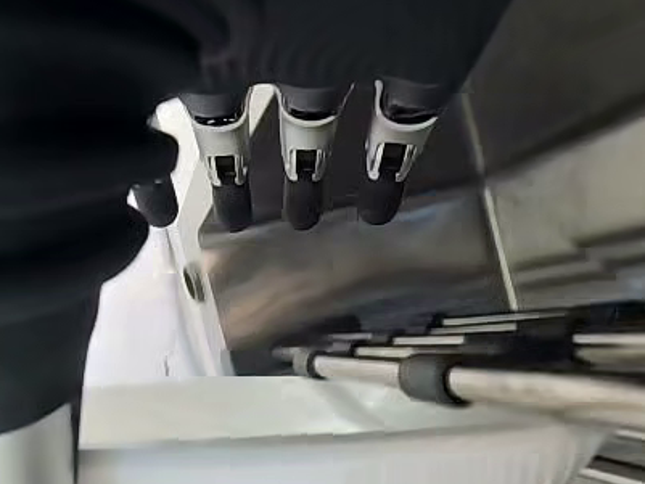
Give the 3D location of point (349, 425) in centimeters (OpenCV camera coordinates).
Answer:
(0.7, 4.7, 12.6)

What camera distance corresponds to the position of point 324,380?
0.148 metres

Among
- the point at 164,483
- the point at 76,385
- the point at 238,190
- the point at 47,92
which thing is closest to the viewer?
the point at 47,92

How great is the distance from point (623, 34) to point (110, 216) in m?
0.214

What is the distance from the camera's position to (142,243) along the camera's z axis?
0.068m

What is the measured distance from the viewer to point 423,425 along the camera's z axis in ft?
0.365

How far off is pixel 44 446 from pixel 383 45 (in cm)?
7.8

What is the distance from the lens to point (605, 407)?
0.082 m

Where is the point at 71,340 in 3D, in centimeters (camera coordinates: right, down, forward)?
(-3.3, 1.3, 6.2)

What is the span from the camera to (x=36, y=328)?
0.055 m

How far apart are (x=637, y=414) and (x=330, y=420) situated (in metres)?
0.072

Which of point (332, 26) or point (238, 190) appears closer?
point (332, 26)

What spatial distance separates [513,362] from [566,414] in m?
0.013

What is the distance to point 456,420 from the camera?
0.364ft

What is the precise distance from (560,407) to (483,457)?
0.093 feet

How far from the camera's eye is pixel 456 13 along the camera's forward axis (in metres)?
0.081

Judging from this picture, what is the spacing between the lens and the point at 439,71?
3.66 inches

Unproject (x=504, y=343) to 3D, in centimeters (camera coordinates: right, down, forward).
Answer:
(3.8, 2.2, 11.1)

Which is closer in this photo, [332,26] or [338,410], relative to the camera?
[332,26]

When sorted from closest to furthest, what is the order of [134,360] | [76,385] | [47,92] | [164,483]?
1. [47,92]
2. [76,385]
3. [164,483]
4. [134,360]

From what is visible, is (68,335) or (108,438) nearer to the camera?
(68,335)

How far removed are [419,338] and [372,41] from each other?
0.086 meters

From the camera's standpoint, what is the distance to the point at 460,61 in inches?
3.62
